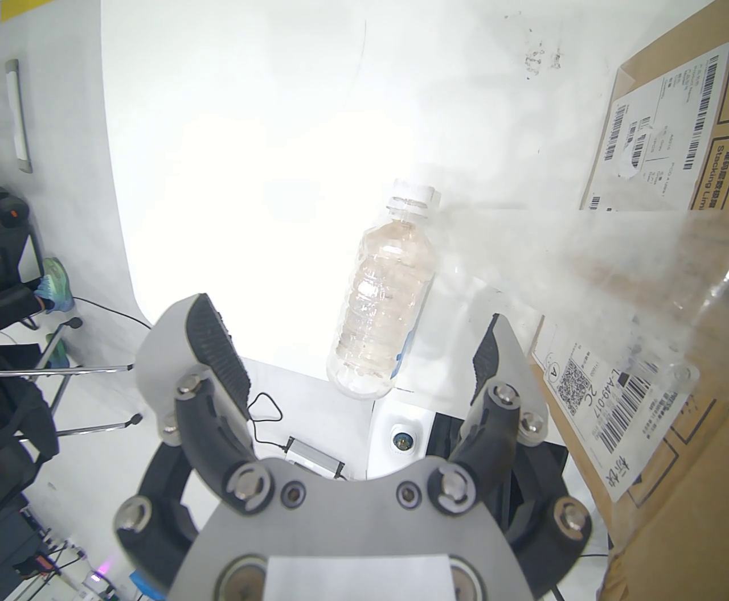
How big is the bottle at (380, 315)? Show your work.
Real size ≈ 17.5 cm
Edge pixels: (358, 398), (417, 185)
Apparent size = sqrt((417 - 358)^2 + (398 - 185)^2) = 221 px
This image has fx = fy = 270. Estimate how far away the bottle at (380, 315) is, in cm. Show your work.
Distance from the camera = focal length * real size / apparent size = 270 * 17.5 / 221 = 21.4 cm
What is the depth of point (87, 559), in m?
2.54
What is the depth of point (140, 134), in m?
0.27
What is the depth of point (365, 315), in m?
0.21
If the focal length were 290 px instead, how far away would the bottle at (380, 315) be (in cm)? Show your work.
Distance from the camera = focal length * real size / apparent size = 290 * 17.5 / 221 = 23.0 cm
